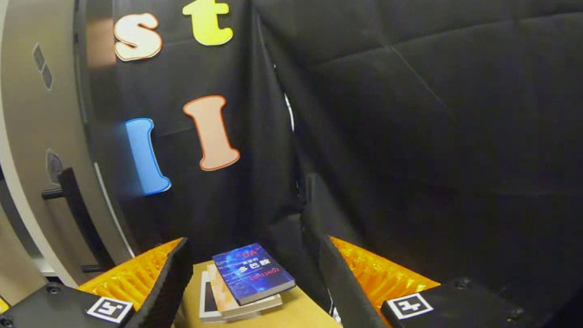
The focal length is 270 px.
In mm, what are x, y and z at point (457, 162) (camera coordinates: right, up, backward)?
(339, -9, -455)

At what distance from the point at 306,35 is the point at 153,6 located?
686mm

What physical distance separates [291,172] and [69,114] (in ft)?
2.93

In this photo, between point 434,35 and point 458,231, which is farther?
point 458,231

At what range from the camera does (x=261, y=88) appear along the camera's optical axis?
104.0cm

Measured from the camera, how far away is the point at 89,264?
196mm

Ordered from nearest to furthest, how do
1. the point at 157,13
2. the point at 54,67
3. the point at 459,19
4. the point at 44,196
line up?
the point at 44,196
the point at 54,67
the point at 459,19
the point at 157,13

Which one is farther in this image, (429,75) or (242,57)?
(242,57)

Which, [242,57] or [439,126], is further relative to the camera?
[242,57]

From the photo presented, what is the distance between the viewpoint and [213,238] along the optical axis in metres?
1.03

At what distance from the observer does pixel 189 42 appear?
2.917ft

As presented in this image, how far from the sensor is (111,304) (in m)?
0.06

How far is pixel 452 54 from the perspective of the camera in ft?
1.28

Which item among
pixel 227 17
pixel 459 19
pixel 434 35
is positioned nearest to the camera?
pixel 459 19

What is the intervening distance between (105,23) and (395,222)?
97.4 cm

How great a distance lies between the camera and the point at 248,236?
1.12 metres

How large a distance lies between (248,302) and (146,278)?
60.4 centimetres

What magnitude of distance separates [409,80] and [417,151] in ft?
0.57

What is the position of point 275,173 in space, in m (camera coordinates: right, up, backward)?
(-0.064, -0.045, -1.078)

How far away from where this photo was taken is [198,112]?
0.94 m

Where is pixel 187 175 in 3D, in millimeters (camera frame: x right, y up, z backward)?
(-393, -59, -943)

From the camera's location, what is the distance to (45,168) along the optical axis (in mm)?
164

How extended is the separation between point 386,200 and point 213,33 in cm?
97.9
